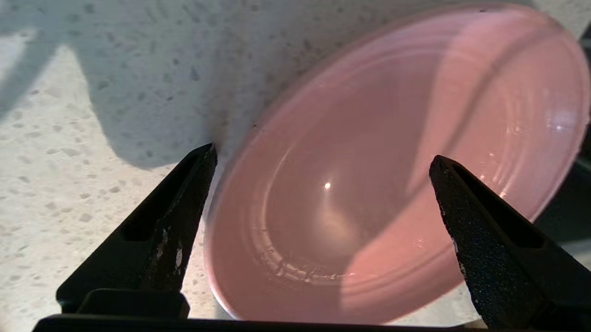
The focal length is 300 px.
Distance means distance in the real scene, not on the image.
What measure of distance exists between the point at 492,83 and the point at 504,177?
0.269 ft

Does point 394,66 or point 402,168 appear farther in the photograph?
point 402,168

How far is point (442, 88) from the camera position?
0.146 metres

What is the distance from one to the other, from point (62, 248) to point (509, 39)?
21.7cm

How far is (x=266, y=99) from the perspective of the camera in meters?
0.126

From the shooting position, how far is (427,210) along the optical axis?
0.631 ft

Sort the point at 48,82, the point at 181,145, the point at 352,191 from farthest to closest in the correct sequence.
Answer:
the point at 352,191 → the point at 181,145 → the point at 48,82

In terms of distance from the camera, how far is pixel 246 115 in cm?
12.7

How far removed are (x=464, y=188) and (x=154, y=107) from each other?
11.8 cm

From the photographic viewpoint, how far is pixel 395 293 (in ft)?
0.687

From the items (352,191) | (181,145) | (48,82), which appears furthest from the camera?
(352,191)

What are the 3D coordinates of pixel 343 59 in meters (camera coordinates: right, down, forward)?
(0.019, -0.044, 0.117)

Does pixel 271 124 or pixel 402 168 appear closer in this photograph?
pixel 271 124

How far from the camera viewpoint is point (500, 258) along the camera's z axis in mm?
86

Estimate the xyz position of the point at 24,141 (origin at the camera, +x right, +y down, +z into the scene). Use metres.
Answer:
(-0.095, -0.011, 0.105)

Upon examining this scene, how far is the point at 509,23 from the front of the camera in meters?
0.122

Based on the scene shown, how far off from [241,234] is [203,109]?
0.062 meters

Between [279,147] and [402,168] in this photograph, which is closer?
[279,147]

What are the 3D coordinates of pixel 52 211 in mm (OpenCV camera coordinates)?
(-99, 16, 122)

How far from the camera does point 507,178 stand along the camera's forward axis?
20.2 centimetres

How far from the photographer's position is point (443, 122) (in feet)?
0.525

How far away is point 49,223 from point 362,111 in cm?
14.3

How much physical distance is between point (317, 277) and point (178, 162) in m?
0.114
